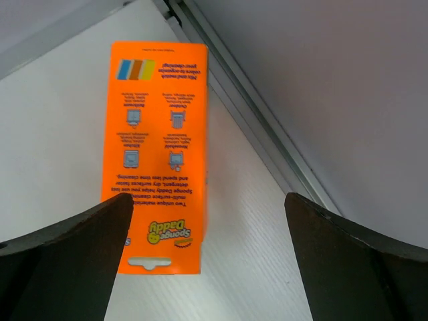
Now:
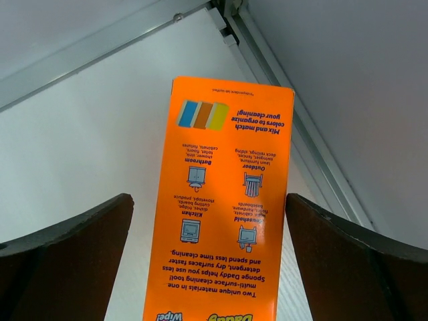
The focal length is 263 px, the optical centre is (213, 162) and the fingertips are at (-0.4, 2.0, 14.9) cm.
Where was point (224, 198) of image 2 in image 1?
[156, 132]
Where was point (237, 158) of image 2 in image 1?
[164, 100]
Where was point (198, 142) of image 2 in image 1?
[133, 90]
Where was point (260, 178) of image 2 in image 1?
[183, 113]
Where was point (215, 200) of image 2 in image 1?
[149, 133]
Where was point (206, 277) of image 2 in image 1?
[146, 193]
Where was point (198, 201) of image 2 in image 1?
[136, 135]
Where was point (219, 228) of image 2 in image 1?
[154, 155]
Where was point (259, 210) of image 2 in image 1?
[184, 138]
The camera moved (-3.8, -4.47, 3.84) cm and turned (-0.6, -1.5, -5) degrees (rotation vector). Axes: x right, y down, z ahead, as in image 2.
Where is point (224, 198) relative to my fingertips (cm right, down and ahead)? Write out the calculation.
Same point in image 1: (156, 132)
Lens distortion: small
Corrected for the turn = (156, 132) rotated by (0.6, 1.5, 5) degrees = (166, 125)
Shift in y = 125 − 198 = -73 px
Pixels from centre = 125 − 162 = -37 px
Depth = (focal length × move down − pixels from centre × move ahead) ÷ shift = (263 × (-4.47) − (-37) × 3.84) ÷ (-73) = (-1175.61 − (-142.08)) ÷ (-73) = -1033.53 ÷ (-73) = 14.2 cm
Right of the camera = (x − centre x) × depth ÷ focal length = (224 − 213) × 14.2 ÷ 263 = 0.6 cm
Down from the camera = (y − centre y) × depth ÷ focal length = (198 − 162) × 14.2 ÷ 263 = 1.9 cm
Offset = (right, down, depth) − fingertips = (0.6, 1.9, 14.2) − (-0.4, 2.0, 14.9) = (1.0, -0.1, -0.7) cm
Would closing now pinch that exact spot? yes
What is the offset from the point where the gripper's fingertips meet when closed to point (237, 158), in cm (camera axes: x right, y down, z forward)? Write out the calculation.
Same point in image 1: (164, 100)
Lens distortion: small
Corrected for the turn = (164, 100) rotated by (0.6, 1.5, 5) degrees = (177, 94)
Shift in y = 94 − 158 = -64 px
Pixels from centre = 94 − 162 = -68 px
Depth = (focal length × move down − pixels from centre × move ahead) ÷ shift = (263 × (-4.47) − (-68) × 3.84) ÷ (-64) = (-1175.61 − (-261.12)) ÷ (-64) = -914.49 ÷ (-64) = 14.3 cm
Right of the camera = (x − centre x) × depth ÷ focal length = (237 − 213) × 14.3 ÷ 263 = 1.3 cm
Down from the camera = (y − centre y) × depth ÷ focal length = (158 − 162) × 14.3 ÷ 263 = -0.2 cm
Offset = (right, down, depth) − fingertips = (1.3, -0.2, 14.3) − (-0.4, 2.0, 14.9) = (1.7, -2.2, -0.6) cm
Would closing now pinch that exact spot? no
